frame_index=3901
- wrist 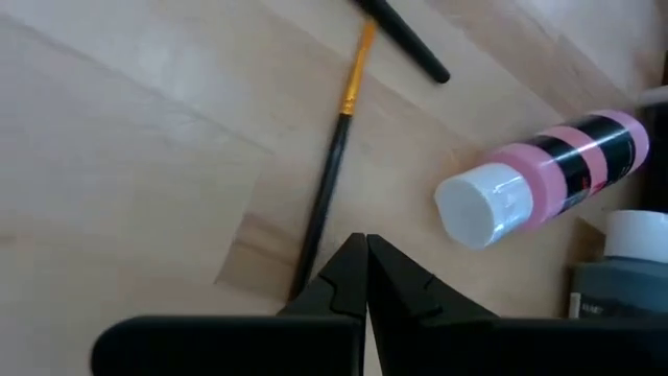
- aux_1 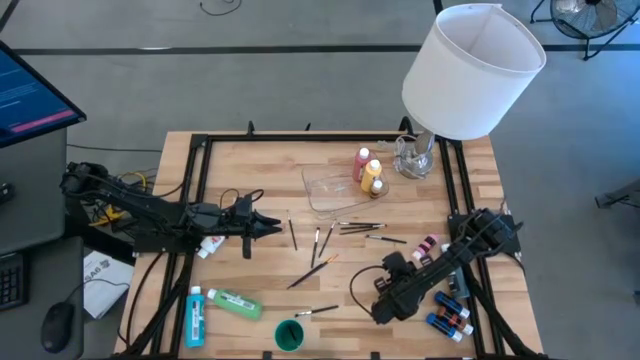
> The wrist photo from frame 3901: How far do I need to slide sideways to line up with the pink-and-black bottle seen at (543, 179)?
Right 64 mm.
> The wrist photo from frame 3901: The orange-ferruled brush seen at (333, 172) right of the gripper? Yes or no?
No.
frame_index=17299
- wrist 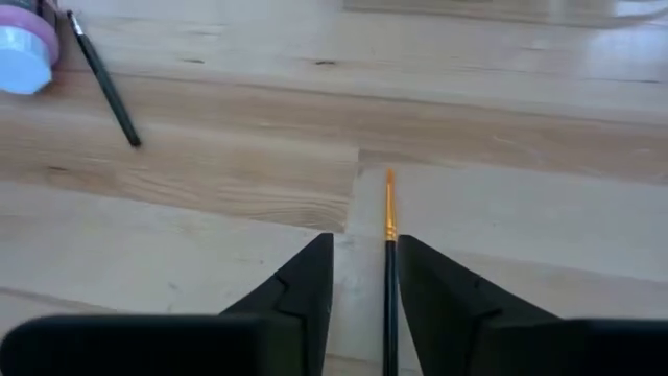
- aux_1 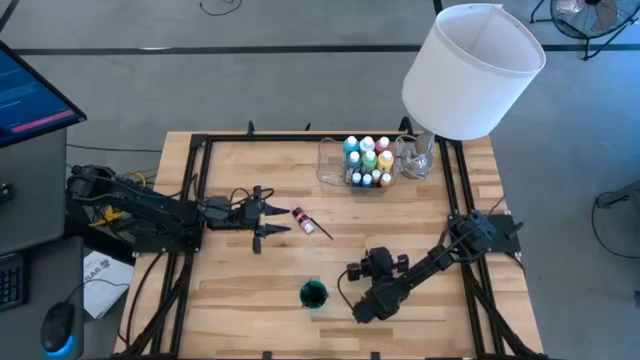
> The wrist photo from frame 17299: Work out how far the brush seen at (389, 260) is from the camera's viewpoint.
Approximately 126 mm.
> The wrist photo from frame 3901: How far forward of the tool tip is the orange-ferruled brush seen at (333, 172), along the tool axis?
Approximately 15 mm.
